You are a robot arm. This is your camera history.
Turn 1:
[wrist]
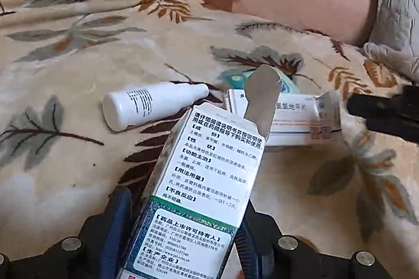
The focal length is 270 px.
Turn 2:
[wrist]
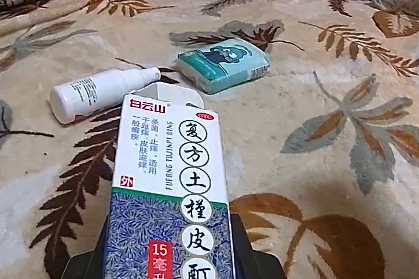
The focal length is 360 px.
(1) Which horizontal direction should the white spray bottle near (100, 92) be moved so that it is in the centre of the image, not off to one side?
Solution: right
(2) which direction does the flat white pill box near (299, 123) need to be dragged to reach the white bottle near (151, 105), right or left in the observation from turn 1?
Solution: left
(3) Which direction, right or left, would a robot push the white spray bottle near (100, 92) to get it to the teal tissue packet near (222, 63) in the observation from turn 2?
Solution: right
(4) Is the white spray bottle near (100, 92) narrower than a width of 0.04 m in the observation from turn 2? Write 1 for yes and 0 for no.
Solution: 1
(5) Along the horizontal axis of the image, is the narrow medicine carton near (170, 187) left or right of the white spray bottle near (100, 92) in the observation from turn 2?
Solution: right
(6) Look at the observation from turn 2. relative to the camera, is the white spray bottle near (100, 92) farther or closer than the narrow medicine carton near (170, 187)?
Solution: farther
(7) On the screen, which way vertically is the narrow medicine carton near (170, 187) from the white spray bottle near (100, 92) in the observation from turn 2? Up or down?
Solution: down
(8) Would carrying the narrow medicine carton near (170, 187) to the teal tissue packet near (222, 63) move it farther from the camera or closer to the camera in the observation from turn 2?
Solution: farther
